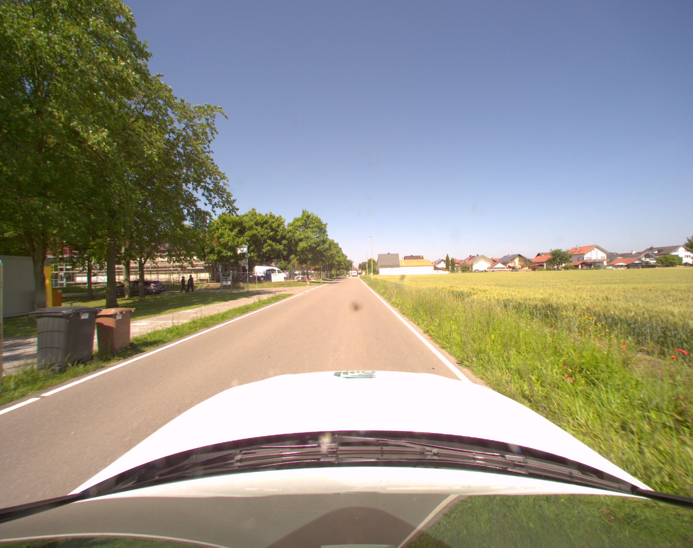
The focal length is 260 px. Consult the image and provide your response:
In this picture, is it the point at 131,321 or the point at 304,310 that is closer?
the point at 131,321

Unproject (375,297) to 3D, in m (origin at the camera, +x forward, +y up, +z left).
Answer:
(16.18, -1.52, -1.50)

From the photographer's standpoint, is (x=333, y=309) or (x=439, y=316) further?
(x=333, y=309)

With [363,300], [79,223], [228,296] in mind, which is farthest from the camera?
[228,296]

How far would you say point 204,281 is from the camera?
3616 centimetres

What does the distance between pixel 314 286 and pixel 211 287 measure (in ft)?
44.5

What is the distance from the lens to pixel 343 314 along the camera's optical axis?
9789mm

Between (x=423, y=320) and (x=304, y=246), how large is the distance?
95.2ft

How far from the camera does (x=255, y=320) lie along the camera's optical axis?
847 cm

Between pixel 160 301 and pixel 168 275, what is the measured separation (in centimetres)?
1485

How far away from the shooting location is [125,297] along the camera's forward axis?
66.1ft

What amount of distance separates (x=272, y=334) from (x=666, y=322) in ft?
24.2

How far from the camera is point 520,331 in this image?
4.93 m

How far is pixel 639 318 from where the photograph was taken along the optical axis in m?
4.40

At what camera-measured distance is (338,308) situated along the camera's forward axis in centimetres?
1123

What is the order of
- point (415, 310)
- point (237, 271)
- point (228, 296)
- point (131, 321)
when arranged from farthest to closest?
point (237, 271) > point (228, 296) > point (415, 310) > point (131, 321)

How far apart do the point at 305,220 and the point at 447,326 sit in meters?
33.4

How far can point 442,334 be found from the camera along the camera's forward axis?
5745mm

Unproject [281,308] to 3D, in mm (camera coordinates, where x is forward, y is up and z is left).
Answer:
(11499, -1571, 3097)

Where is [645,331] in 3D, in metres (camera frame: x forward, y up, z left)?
(4.44, -1.00, -5.03)

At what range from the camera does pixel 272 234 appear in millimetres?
31969

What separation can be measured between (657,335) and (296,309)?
10084mm

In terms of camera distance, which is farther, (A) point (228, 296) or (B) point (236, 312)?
(A) point (228, 296)
